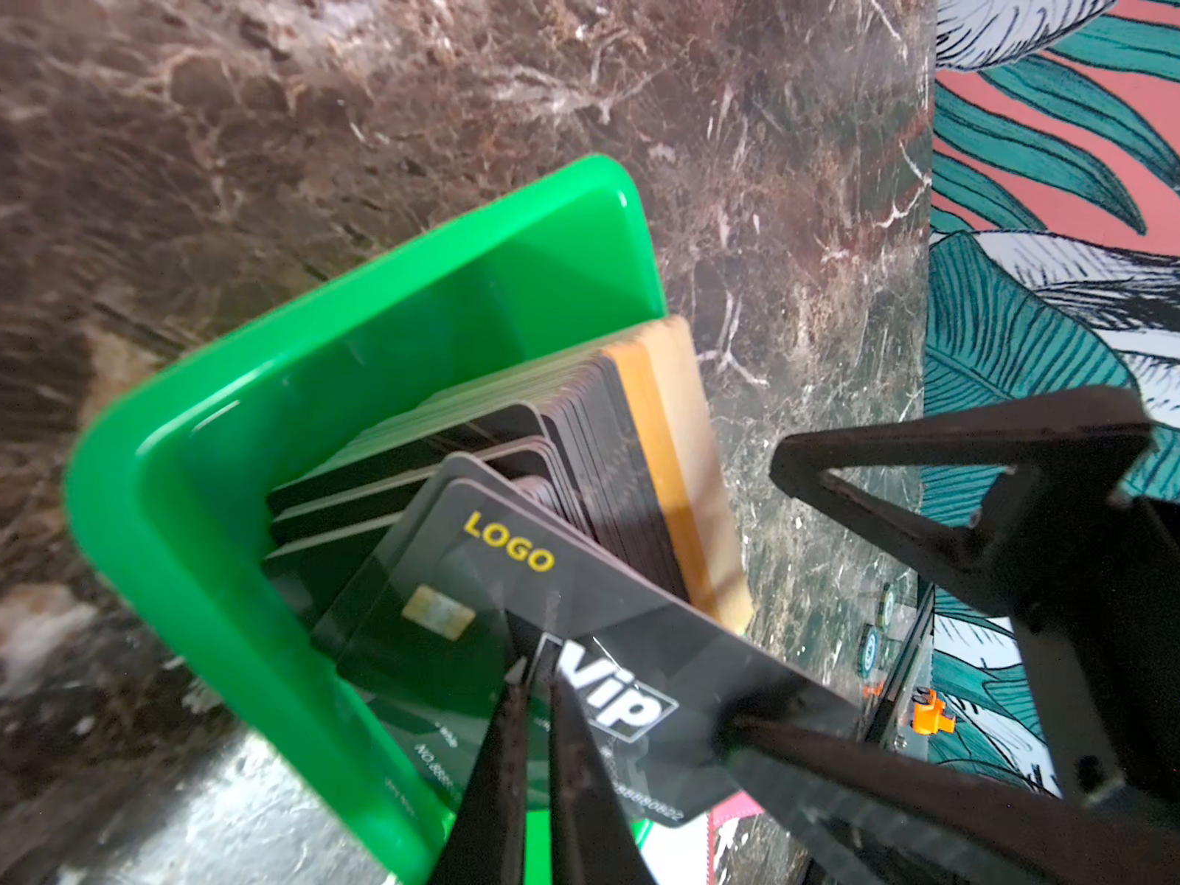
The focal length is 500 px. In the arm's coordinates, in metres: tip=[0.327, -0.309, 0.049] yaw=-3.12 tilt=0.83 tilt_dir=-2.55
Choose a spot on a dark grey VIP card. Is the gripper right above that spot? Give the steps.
Dark grey VIP card: at (658, 668)
Going straight down, the gripper lands at: (428, 646)
Error right in the picture: about 0.014 m
Error up in the picture: about 0.011 m (as if seen from straight overhead; perspective puts the point's pixel below the landing spot)
Picture right, in the arm's axes = (cos(yaw), sin(yaw)) = (cos(-3.12), sin(-3.12)) = (-1.000, -0.022)
Picture up, in the arm's axes = (-sin(yaw), cos(yaw)) = (0.022, -1.000)
Move = error right * picture right + error up * picture up = 0.014 * (-1.000, -0.022) + 0.011 * (0.022, -1.000) = (-0.014, -0.011) m
Target = tip + move = (0.327, -0.309) + (-0.014, -0.011) = (0.313, -0.320) m
Length of the move = sqrt((-0.014)^2 + (-0.011)^2) = 0.018 m
Lined up (within 0.02 m)? 0.018 < 0.02, so yes
